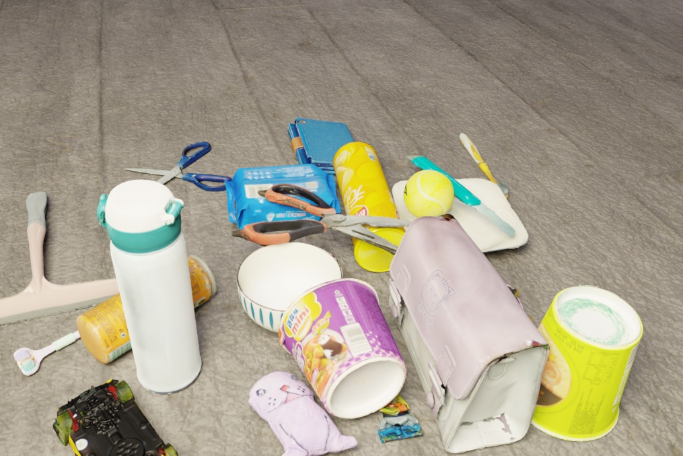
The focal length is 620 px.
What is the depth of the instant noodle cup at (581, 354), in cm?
60.5
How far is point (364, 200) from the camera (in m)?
0.805
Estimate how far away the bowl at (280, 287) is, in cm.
69.5
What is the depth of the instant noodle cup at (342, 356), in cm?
60.4
